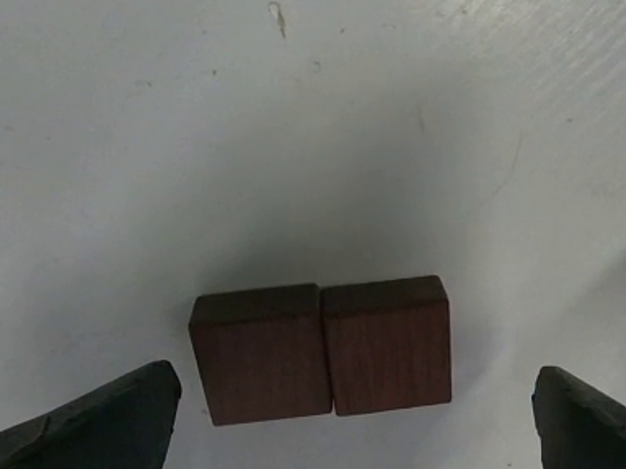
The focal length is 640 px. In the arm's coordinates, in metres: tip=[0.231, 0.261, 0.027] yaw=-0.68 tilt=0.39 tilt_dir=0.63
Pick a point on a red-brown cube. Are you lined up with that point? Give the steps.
Red-brown cube: pixel (388, 350)
Spot straight below the gripper: (351, 372)
Error right in the image: about 0.009 m
Error up in the image: about 0.005 m
Image right, in the arm's axes = (cos(yaw), sin(yaw)) = (cos(-0.68), sin(-0.68)) = (0.778, -0.629)
Image up, in the arm's axes = (-sin(yaw), cos(yaw)) = (0.629, 0.778)
Move = error right * image right + error up * image up = 0.009 * (0.778, -0.629) + 0.005 * (0.629, 0.778) = (0.010, -0.002) m
Target = tip + move = (0.231, 0.261) + (0.010, -0.002) = (0.241, 0.259) m
Distance to move = sqrt(0.010^2 + (-0.002)^2) = 0.010 m
Lined up (within 0.02 m)? 0.010 < 0.02, so yes
